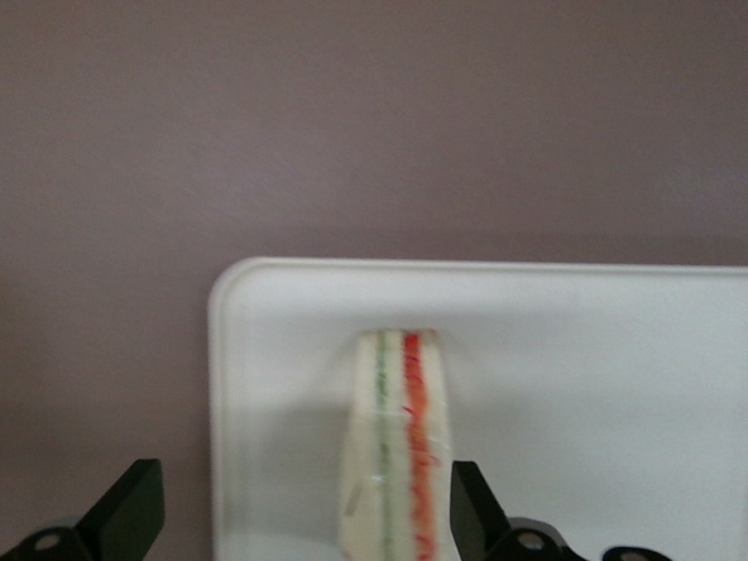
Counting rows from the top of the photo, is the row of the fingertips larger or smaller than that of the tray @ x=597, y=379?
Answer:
Larger
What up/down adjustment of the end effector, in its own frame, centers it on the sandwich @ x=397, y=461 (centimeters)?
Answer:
3.9 cm down
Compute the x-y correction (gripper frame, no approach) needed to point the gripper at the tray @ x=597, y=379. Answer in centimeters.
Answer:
17.9 cm right, 2.0 cm down
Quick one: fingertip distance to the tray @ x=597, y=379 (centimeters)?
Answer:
Approx. 23.9 cm
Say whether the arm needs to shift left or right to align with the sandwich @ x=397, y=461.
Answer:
Right
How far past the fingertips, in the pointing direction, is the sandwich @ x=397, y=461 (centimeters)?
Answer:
Approx. 8.1 cm
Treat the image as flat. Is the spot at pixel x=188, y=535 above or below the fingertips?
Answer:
Below
